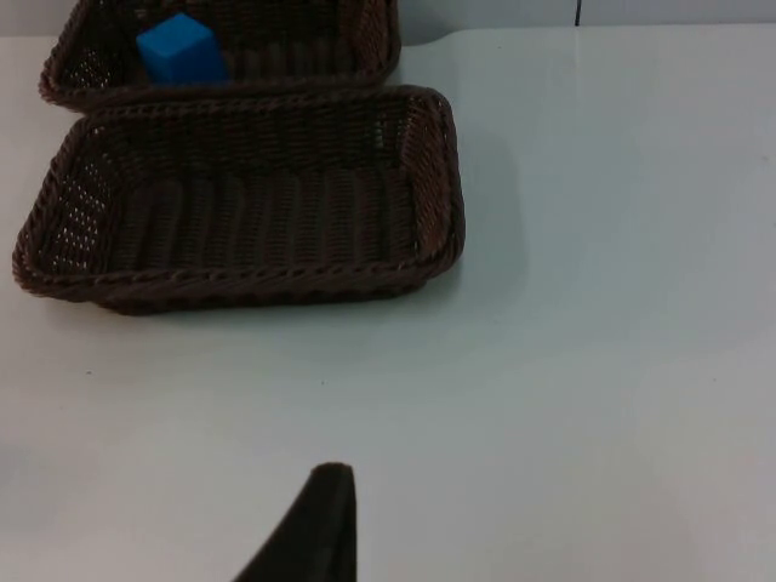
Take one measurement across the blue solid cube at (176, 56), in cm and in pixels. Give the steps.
Physical size ≈ 6.4 cm
Edges: (146, 67), (216, 42)
Size in pixels = √((216 − 146)² + (67 − 42)²) = 74 px
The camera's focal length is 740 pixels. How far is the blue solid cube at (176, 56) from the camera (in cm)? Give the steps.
Depth = focal length × physical size ÷ size in pixels = 740 × 6.4 ÷ 74 = 64.0 cm
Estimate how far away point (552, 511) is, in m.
0.402
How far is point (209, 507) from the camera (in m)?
0.422
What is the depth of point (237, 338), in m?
0.500
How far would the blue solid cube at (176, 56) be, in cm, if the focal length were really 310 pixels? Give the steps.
Depth = focal length × physical size ÷ size in pixels = 310 × 6.4 ÷ 74 = 26.8 cm
